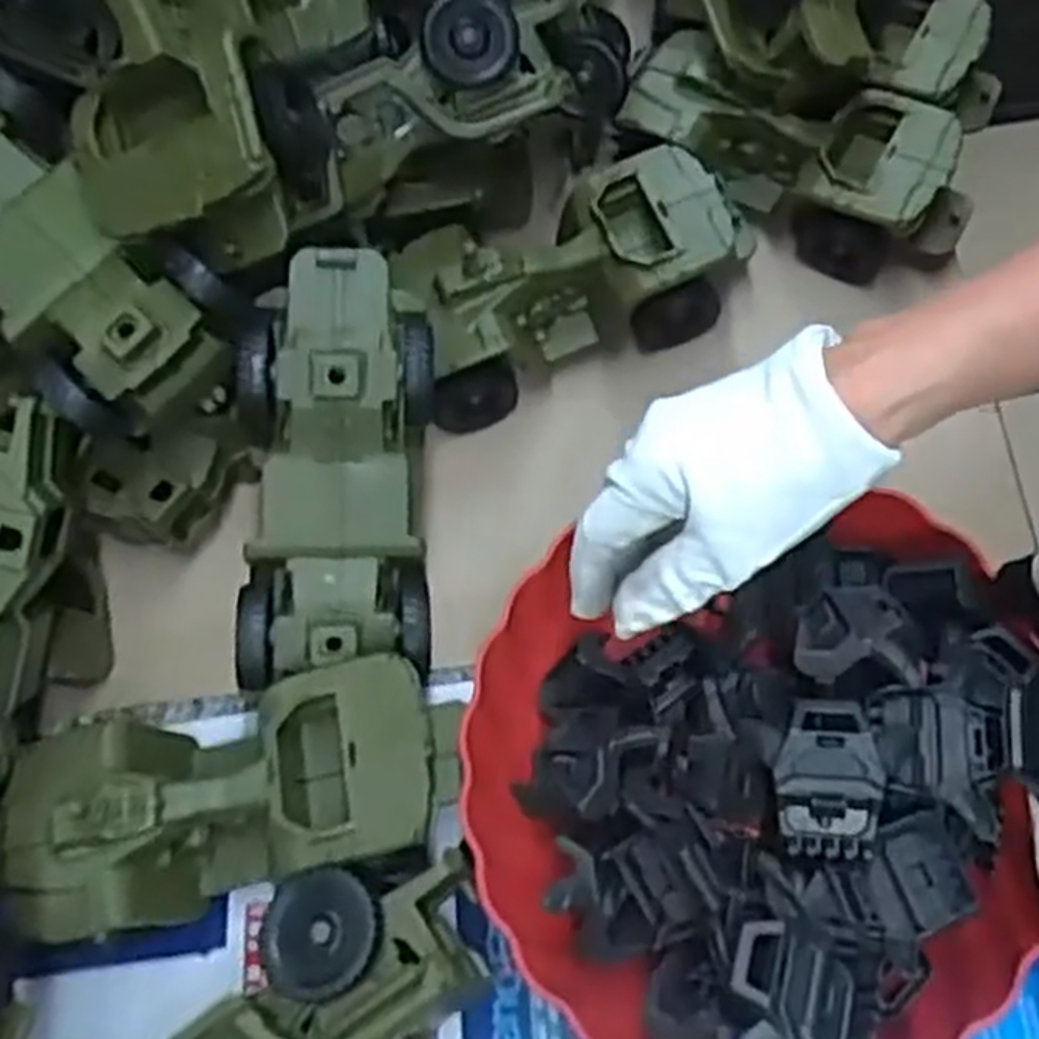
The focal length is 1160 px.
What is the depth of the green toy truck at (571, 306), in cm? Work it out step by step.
Edges: (430, 359), (752, 235)
Actual span: about 17.4 cm
Span in pixels = sqrt((752 - 430)^2 + (359 - 235)^2) = 345 px
Distance from the camera = focal length * actual span / span in pixels = 1160 * 17.4 / 345 = 58.5 cm
